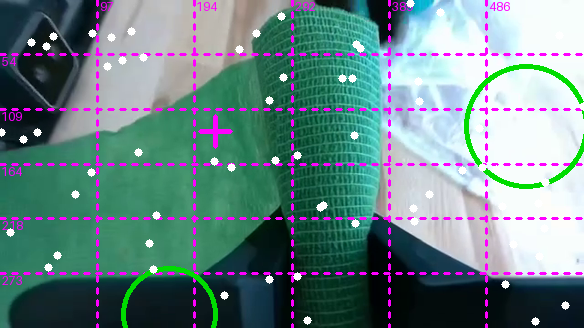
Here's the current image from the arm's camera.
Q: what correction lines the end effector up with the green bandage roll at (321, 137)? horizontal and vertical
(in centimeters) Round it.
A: 0 cm to the left, 3 cm up.
